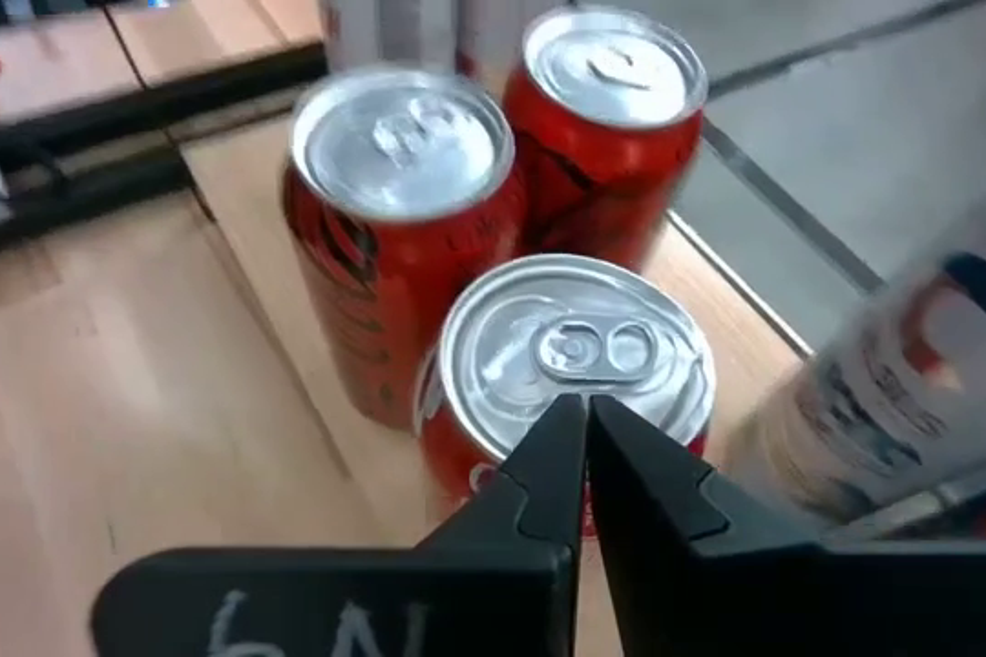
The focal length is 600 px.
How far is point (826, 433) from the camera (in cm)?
18.1
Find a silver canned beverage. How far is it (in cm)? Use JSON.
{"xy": [970, 375], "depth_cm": 13.2}
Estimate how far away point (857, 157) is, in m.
1.75
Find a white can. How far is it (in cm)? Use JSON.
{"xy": [378, 30], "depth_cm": 23.0}
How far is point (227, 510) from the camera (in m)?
0.25
